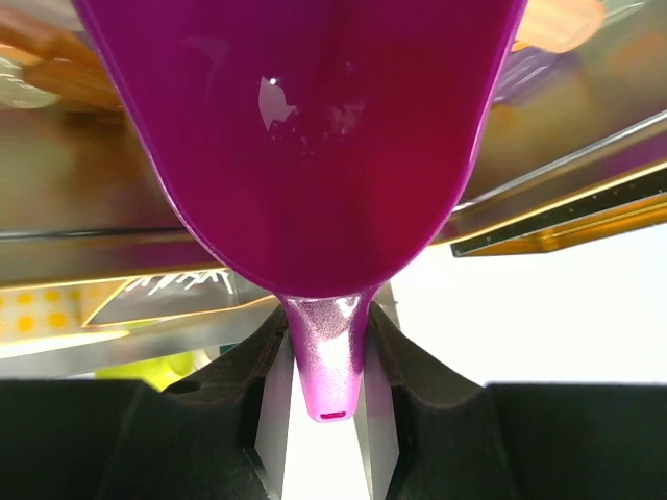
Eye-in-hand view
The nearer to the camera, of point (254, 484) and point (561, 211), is point (254, 484).
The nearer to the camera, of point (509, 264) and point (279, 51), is point (279, 51).
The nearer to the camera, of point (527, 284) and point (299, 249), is point (299, 249).
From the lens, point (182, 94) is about 3 inches away.
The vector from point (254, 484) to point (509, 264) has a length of 20 inches.
